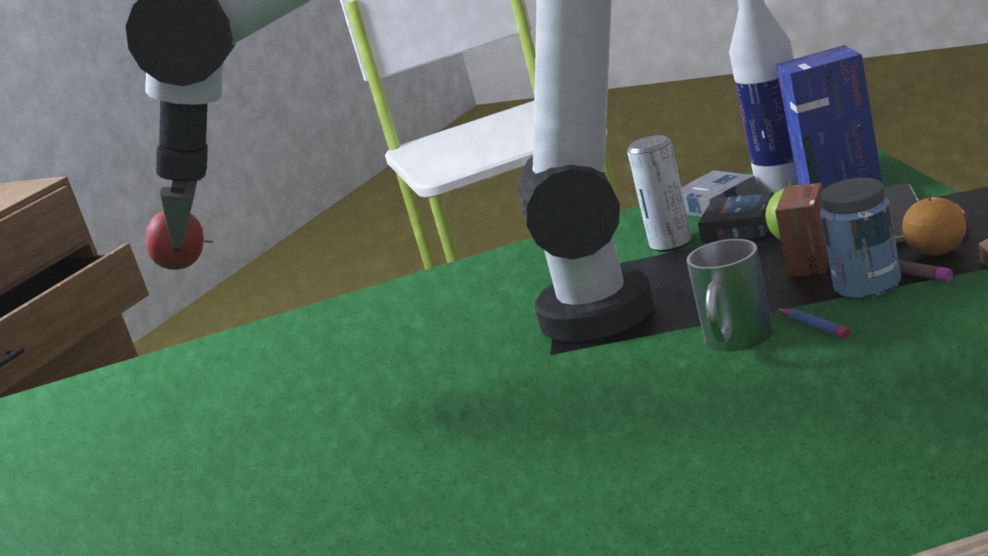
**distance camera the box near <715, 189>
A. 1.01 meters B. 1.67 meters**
B

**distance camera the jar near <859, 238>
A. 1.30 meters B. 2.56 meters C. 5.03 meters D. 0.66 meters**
A

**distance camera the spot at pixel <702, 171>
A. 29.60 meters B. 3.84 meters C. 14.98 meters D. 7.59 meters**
B

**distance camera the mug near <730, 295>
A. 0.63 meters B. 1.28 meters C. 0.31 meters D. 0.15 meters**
B

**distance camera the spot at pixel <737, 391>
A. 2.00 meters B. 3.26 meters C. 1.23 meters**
C

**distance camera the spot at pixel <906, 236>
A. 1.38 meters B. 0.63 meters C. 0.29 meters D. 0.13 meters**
A

